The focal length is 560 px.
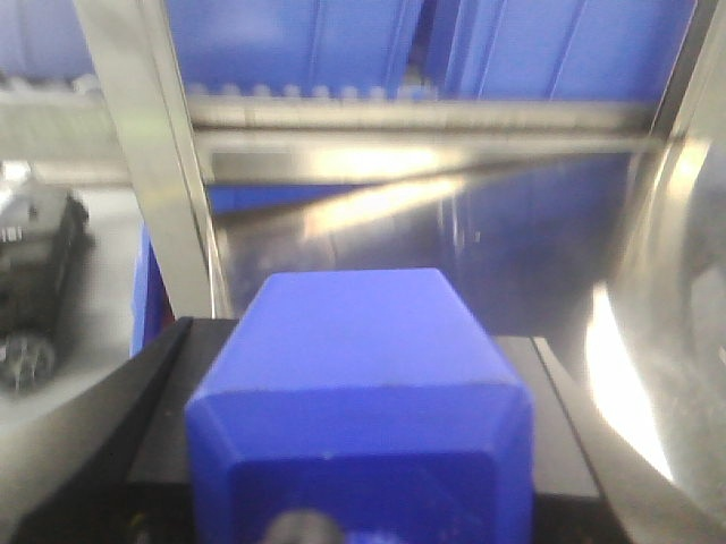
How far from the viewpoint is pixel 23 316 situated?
1.248 meters

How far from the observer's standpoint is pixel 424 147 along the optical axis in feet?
1.992

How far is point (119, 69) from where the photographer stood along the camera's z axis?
461 millimetres

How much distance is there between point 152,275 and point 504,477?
3.104 feet

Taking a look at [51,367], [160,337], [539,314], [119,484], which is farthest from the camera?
[51,367]

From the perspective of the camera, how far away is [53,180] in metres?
0.568

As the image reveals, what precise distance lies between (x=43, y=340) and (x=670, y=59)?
128.3 centimetres

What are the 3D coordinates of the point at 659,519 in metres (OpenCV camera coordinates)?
(0.036, 0.031, 0.065)

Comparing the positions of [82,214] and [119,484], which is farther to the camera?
[82,214]

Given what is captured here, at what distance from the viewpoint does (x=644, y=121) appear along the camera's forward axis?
70.0 centimetres

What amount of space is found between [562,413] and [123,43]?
46.0cm

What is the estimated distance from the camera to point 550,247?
0.528 m

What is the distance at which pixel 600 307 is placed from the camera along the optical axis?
0.465m

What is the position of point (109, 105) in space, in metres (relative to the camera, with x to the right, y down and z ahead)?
(-0.200, -0.119, 0.477)

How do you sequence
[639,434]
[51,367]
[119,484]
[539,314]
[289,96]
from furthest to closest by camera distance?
[51,367], [289,96], [539,314], [639,434], [119,484]

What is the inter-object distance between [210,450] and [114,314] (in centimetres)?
147.7

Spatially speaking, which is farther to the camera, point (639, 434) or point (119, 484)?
point (639, 434)

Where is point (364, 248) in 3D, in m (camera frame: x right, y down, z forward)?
(0.016, 0.002, 0.528)

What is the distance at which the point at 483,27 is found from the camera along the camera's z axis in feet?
1.998

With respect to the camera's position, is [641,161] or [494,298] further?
[641,161]

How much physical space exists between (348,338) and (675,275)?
501 mm

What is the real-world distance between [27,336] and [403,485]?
4.491 ft

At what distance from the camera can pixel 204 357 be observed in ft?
0.344
